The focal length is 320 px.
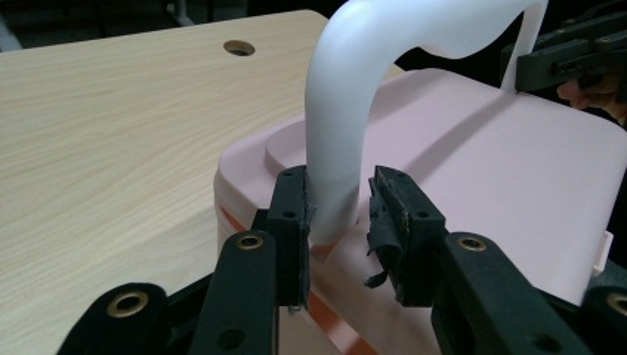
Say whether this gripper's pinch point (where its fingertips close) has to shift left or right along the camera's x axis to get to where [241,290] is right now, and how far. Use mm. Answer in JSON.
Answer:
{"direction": "left", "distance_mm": 23}

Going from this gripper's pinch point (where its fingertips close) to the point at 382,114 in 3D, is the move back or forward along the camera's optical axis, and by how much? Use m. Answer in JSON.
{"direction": "forward", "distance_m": 0.079}

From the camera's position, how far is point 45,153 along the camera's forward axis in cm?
30.3

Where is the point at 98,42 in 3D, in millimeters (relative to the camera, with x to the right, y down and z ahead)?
(-292, -184, 432)

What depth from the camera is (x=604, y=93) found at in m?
0.241

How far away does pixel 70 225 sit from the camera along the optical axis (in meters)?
0.265

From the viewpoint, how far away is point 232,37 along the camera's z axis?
1.719 feet

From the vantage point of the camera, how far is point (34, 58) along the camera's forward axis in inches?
15.05

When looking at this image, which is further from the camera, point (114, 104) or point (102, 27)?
point (102, 27)

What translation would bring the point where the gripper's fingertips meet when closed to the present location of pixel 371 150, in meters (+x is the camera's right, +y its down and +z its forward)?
(0.021, -0.022, 0.054)

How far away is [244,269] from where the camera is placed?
0.206 feet

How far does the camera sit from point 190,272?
263 millimetres

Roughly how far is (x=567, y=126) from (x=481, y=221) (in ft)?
0.424

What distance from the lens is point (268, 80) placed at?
1.539 ft

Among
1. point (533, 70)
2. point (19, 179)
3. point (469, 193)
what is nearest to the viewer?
point (469, 193)

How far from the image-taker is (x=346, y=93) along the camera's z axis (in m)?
0.077

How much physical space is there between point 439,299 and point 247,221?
0.084 m

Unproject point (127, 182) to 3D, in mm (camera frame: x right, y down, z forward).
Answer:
(-177, 5, 304)

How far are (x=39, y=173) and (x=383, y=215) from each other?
33.4 cm

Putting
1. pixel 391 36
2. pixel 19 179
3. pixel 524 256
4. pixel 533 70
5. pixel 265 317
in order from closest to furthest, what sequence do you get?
pixel 265 317
pixel 391 36
pixel 524 256
pixel 533 70
pixel 19 179

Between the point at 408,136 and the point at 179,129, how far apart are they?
0.278 meters

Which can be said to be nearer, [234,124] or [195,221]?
[195,221]

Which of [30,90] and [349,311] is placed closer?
[349,311]

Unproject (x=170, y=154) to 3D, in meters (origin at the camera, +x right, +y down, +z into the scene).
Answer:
(-0.150, -0.024, 0.337)

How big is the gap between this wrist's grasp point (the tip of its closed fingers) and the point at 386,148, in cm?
6.8

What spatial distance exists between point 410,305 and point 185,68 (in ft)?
1.481

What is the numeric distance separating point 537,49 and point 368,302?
0.216 metres
